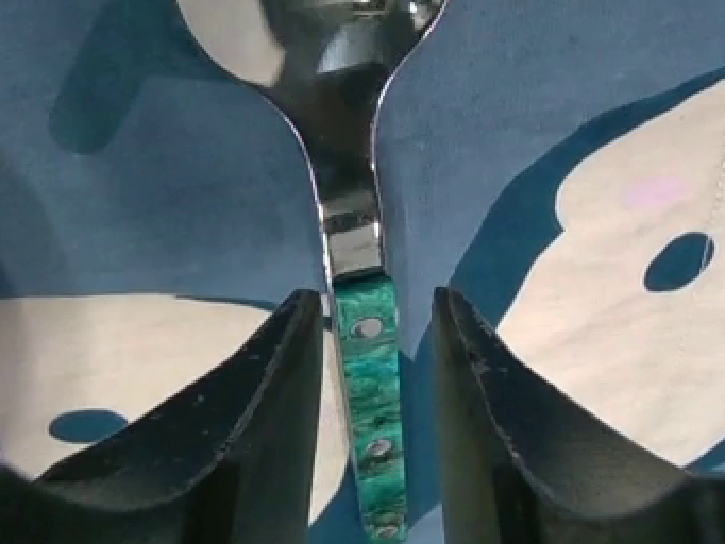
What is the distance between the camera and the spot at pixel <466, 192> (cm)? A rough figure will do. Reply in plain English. Depth: 16 cm.
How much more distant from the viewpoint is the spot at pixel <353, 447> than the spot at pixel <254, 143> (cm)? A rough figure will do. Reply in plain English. That's about 6 cm.
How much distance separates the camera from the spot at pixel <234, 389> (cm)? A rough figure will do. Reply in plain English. Its depth is about 10 cm.
